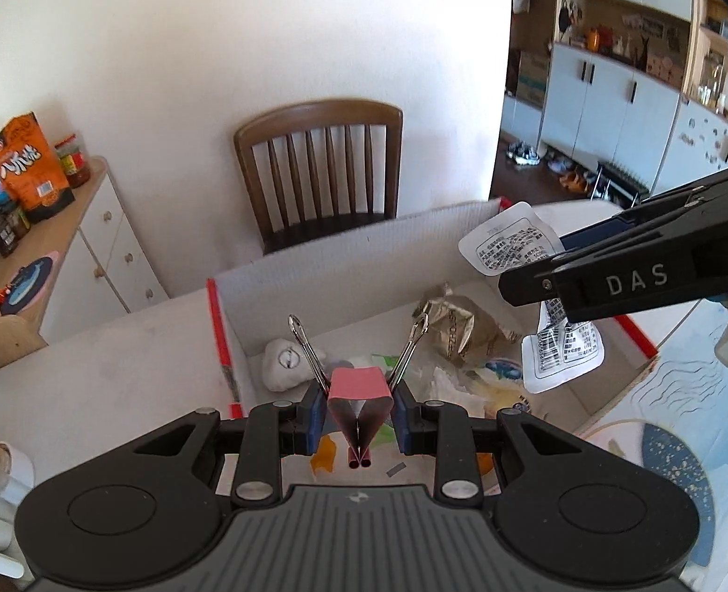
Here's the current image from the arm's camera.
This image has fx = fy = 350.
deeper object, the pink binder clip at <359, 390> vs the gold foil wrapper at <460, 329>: the gold foil wrapper
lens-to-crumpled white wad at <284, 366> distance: 286 millimetres
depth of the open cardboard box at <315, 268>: 279 millimetres
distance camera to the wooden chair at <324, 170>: 949 millimetres
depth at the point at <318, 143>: 888 millimetres
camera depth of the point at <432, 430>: 92 millimetres
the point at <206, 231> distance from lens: 932 millimetres
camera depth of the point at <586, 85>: 1690 millimetres
